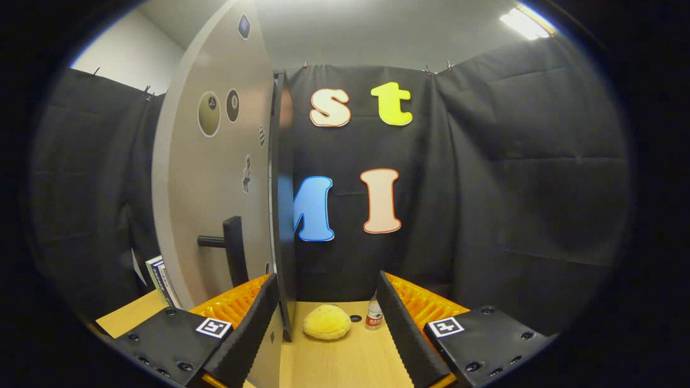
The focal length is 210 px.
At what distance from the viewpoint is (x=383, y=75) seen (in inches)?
33.14

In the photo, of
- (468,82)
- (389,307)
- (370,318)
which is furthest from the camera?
(468,82)

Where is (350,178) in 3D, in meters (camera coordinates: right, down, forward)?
(0.021, -0.073, 0.829)

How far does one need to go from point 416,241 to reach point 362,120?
62.9cm

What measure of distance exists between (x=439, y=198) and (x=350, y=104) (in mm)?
599

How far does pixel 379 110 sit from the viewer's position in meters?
0.84

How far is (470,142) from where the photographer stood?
0.73 m

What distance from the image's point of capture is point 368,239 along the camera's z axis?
2.704ft

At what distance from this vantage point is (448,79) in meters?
0.77

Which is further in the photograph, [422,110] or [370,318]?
[422,110]

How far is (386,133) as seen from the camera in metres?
0.83

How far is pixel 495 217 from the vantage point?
69.5 cm

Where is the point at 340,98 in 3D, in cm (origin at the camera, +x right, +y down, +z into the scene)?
(-1.4, -49.3, 83.6)

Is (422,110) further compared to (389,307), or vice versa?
(422,110)

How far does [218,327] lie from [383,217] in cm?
79.7

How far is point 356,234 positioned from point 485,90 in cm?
96.8

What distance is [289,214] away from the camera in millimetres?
599

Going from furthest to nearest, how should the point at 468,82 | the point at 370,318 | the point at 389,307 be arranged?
1. the point at 468,82
2. the point at 370,318
3. the point at 389,307

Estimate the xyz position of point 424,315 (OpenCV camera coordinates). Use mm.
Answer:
(46, 76, 89)

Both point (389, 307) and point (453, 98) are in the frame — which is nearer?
point (389, 307)

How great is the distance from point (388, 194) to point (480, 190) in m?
0.40

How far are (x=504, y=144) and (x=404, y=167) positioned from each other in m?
0.46

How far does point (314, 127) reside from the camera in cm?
82.9
